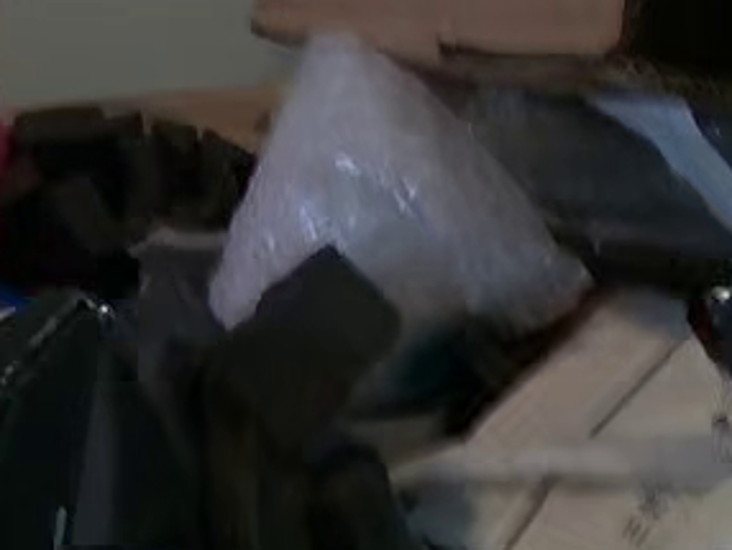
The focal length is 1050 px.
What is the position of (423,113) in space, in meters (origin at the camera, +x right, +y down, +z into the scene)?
(0.014, -0.040, 0.256)

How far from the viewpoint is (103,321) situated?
0.109 m

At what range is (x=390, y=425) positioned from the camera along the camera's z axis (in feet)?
0.845

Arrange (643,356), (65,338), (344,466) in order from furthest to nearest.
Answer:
1. (643,356)
2. (344,466)
3. (65,338)

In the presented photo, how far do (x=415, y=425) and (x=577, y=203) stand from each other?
0.072 metres

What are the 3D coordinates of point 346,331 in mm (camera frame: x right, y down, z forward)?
(-3, 10, 184)

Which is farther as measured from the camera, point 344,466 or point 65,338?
point 344,466

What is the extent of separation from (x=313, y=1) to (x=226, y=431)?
0.208 meters

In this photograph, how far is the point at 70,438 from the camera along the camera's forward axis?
96 mm

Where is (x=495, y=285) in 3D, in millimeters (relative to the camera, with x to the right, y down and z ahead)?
(32, 2, 264)

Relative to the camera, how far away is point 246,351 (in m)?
0.170

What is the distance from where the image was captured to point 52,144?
378 millimetres

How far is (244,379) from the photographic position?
0.545 ft

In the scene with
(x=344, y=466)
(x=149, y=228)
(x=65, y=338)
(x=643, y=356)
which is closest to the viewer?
(x=65, y=338)

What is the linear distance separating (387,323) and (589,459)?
0.066 meters

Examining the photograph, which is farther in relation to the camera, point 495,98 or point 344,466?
point 495,98

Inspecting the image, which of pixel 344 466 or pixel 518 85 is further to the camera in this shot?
pixel 518 85

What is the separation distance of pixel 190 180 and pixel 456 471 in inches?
8.42

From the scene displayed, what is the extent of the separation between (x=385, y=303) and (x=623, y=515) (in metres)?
0.073

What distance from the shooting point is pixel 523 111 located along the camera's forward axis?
0.864 feet

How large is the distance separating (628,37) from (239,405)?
4.38 inches

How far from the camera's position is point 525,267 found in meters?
0.266

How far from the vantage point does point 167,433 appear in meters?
0.163
